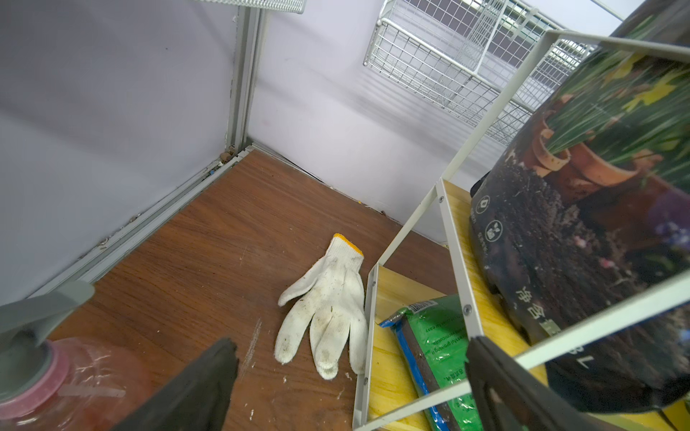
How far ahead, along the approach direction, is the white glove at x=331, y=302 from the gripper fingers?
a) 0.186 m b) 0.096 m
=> a
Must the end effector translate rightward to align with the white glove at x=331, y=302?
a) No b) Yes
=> a
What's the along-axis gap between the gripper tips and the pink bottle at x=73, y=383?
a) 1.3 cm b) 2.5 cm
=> b
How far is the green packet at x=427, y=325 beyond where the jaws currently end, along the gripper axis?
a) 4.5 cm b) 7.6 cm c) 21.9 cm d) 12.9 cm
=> d
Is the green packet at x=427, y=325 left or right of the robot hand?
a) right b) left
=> a
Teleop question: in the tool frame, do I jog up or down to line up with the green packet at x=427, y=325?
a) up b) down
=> b
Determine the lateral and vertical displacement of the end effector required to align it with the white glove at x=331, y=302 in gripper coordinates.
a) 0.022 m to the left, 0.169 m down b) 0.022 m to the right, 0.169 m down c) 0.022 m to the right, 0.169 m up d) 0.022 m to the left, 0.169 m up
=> a
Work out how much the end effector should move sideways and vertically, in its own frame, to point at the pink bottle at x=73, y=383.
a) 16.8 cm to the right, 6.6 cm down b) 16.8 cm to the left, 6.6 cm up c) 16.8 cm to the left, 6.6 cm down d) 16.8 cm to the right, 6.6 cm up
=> c
